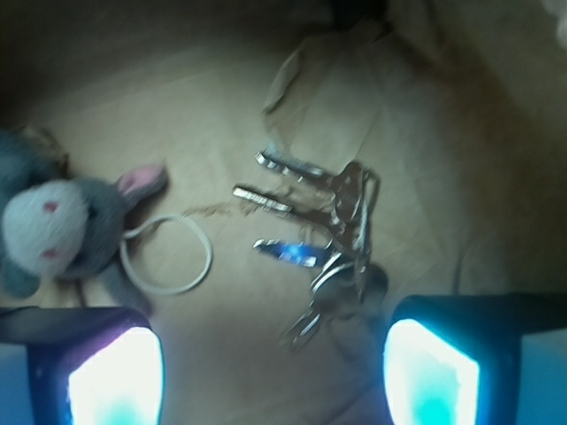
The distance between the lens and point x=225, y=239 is 13.9 cm.
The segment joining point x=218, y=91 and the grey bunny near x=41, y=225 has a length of 9.2 cm.
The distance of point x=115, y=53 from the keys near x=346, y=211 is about 12.6 cm.
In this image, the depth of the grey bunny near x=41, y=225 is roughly 9.0 cm.
